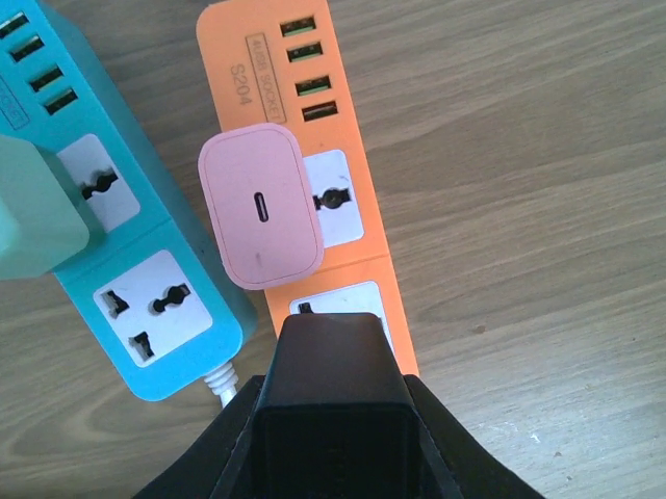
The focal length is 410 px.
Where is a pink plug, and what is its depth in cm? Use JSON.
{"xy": [257, 192], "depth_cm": 10.9}
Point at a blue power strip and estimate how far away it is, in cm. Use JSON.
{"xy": [158, 300], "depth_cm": 15.5}
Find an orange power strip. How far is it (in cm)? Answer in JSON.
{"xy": [269, 51], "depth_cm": 14.5}
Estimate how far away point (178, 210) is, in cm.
16.0
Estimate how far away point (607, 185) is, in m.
0.182
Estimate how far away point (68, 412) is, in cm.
18.3
